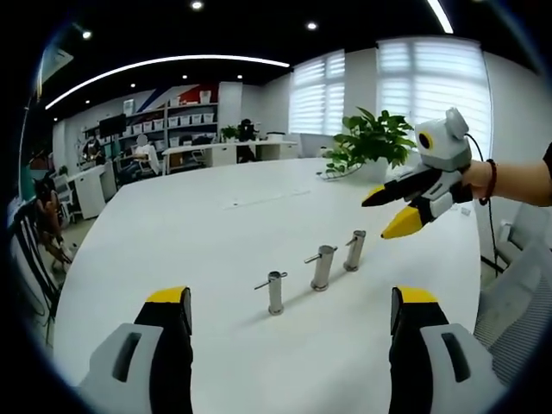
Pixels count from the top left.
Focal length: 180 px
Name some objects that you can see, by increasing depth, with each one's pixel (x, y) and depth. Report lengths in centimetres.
green potted plant: [371, 143]; 71.4 cm
white desk: [216, 154]; 266.8 cm
green potted plant: [228, 133]; 312.5 cm
white window blind: [316, 99]; 332.8 cm
white storage bin: [147, 126]; 344.1 cm
white storage bin: [158, 124]; 359.1 cm
white storage bin: [172, 122]; 378.4 cm
white storage bin: [204, 96]; 402.1 cm

